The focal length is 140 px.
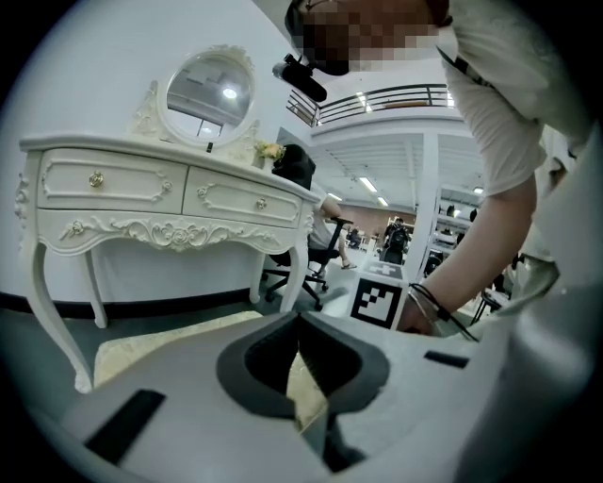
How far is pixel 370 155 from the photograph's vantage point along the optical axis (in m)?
2.97

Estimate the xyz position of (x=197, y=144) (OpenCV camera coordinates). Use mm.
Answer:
(-475, -445, 485)

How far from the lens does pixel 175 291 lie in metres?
0.61

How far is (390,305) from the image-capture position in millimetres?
137

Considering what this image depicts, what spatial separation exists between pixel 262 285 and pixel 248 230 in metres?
0.93

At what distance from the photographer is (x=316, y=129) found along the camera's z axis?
2726 mm

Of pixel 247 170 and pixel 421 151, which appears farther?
pixel 421 151

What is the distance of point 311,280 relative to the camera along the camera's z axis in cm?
129.1

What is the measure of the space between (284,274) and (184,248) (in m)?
1.06

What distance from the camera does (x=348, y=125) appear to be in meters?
2.27

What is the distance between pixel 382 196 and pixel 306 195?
19.419 ft

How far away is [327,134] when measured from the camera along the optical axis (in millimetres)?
2623

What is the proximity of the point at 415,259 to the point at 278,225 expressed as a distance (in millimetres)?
2082

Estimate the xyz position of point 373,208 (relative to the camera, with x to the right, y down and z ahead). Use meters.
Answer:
(3.275, -1.560, 5.973)

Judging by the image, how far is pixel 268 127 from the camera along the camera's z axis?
0.73 meters

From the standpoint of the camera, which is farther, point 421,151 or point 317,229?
point 421,151

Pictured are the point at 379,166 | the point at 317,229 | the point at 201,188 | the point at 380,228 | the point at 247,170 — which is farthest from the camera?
the point at 380,228
